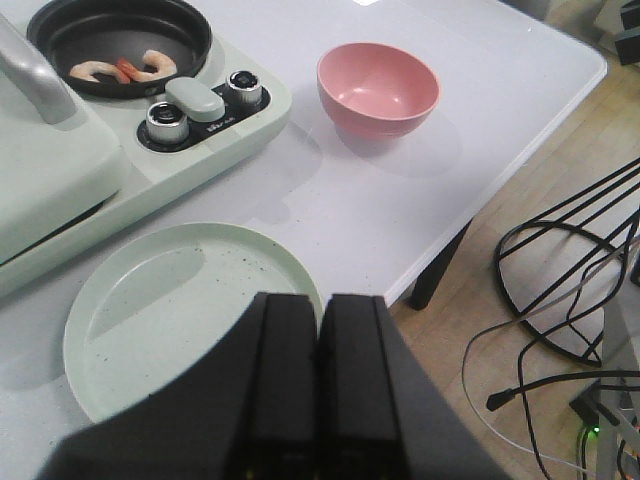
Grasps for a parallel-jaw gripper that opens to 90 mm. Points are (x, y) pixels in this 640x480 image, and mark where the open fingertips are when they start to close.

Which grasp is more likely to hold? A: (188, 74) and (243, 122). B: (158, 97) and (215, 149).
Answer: B

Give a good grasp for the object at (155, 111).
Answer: [[133, 124], [235, 122]]

